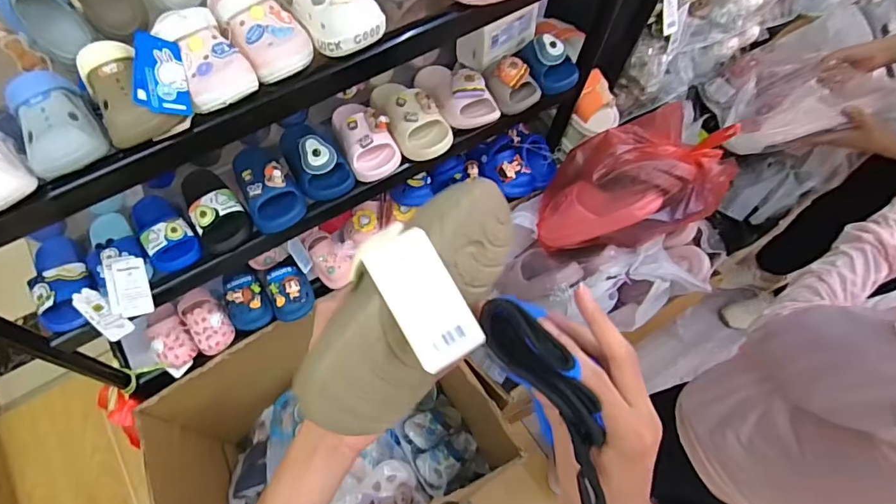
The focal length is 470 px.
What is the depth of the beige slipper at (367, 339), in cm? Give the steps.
Opposite edges: (492, 182), (328, 431)
Real span across the line of sight ≈ 21.6 cm
Apparent span = √((492 − 328)² + (431 − 182)²) = 298 px
Distance = focal length × real span / apparent span = 470 × 21.6 / 298 = 34.1 cm
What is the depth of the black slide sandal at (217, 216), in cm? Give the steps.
Opposite edges: (193, 170), (235, 249)
Real span across the line of sight ≈ 15.4 cm
Apparent span = √((235 − 193)² + (249 − 170)²) = 89 px
Distance = focal length × real span / apparent span = 470 × 15.4 / 89 = 81.3 cm
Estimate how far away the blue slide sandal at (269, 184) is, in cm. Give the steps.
Opposite edges: (240, 150), (289, 228)
Real span across the line of sight ≈ 16.2 cm
Apparent span = √((289 − 240)² + (228 − 150)²) = 92 px
Distance = focal length × real span / apparent span = 470 × 16.2 / 92 = 82.8 cm
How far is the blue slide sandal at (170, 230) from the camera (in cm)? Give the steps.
Opposite edges: (147, 195), (182, 270)
Real span across the line of sight ≈ 14.1 cm
Apparent span = √((182 − 147)² + (270 − 195)²) = 83 px
Distance = focal length × real span / apparent span = 470 × 14.1 / 83 = 79.8 cm
